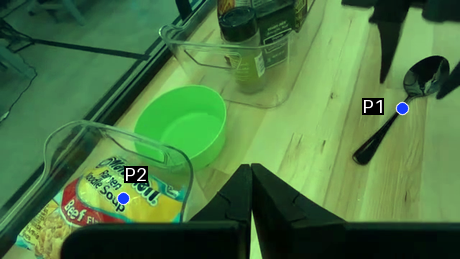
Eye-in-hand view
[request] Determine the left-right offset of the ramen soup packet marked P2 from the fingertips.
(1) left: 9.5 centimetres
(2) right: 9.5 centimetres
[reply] 1
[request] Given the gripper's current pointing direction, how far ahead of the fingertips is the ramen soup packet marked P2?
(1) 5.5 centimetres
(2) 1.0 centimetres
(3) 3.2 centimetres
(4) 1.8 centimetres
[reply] 1
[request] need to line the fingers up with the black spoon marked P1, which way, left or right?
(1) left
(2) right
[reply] 2
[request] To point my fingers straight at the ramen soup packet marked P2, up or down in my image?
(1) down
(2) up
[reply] 1
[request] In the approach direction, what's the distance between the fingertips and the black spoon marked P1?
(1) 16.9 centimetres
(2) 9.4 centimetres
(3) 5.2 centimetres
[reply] 1
